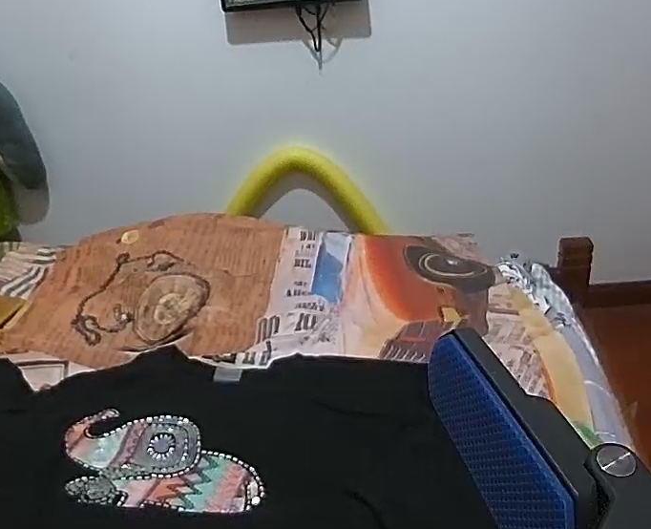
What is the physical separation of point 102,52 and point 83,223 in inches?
23.02

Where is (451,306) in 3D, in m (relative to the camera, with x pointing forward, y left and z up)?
(0.810, -0.177, -0.060)

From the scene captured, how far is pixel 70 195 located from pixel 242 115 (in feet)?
2.18

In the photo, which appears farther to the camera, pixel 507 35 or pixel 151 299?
pixel 507 35

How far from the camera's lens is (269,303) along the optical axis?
0.85 m

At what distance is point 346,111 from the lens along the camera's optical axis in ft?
5.35

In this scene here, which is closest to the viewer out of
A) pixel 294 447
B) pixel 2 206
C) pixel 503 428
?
pixel 503 428

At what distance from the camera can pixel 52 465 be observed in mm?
473

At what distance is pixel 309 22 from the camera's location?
1.54 metres

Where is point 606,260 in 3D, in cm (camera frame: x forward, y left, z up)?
(173.1, -90.2, -1.7)

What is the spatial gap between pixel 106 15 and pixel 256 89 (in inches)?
20.43

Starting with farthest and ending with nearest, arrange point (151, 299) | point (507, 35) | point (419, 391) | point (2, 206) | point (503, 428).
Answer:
point (2, 206) > point (507, 35) > point (151, 299) > point (419, 391) > point (503, 428)

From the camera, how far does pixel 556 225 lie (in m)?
1.70

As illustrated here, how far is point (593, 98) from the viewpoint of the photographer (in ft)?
5.05

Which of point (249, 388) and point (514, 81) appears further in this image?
point (514, 81)

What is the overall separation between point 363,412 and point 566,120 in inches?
52.51

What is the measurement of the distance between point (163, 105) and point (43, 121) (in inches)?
17.20

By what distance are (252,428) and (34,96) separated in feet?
5.28

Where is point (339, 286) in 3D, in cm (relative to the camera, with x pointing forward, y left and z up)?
(89.0, -2.1, -3.4)

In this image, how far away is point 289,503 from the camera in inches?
17.32

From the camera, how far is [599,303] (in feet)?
5.89

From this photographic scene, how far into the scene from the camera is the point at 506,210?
1697 millimetres
